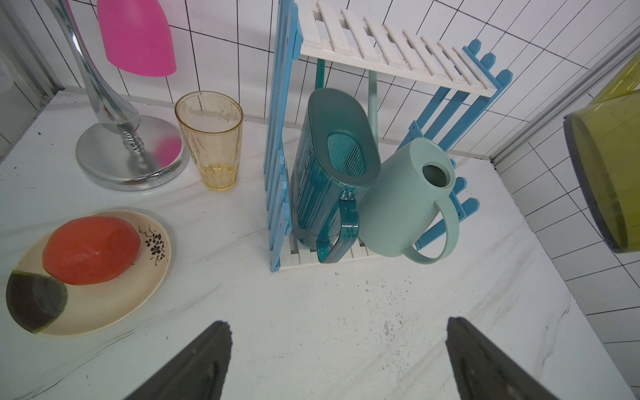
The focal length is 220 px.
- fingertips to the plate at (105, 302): 33.6 centimetres.
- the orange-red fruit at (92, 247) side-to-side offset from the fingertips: Left by 26.4 centimetres.
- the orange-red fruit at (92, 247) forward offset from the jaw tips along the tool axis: 13.8 centimetres.
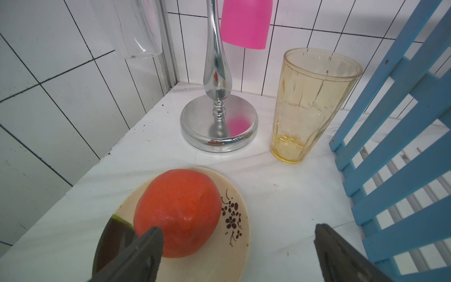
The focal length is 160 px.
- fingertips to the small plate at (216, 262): 8.8 centimetres.
